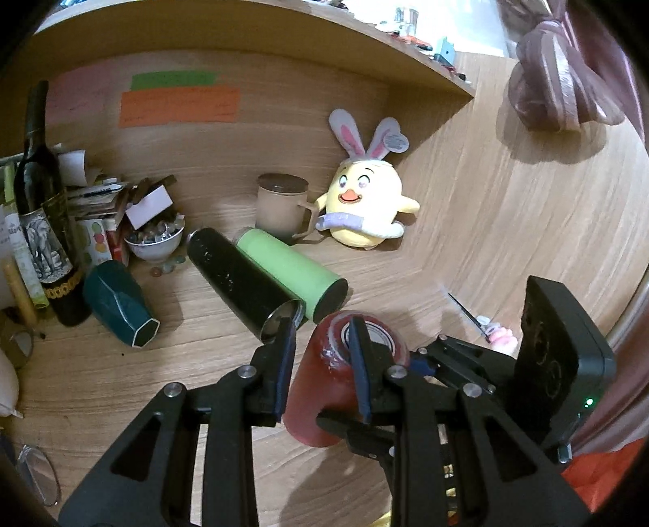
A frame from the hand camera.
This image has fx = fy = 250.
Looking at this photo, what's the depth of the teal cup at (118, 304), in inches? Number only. 7.5
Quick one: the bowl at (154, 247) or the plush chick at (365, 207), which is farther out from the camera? plush chick
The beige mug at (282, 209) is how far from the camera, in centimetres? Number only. 40.9
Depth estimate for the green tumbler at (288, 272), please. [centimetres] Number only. 30.5
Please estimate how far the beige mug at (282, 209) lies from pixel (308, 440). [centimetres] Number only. 34.5
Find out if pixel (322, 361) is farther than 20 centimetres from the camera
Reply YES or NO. NO
